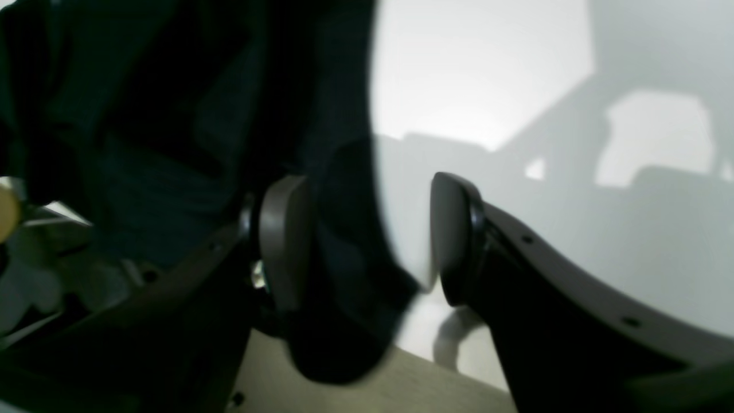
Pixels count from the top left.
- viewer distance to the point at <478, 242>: 8 cm
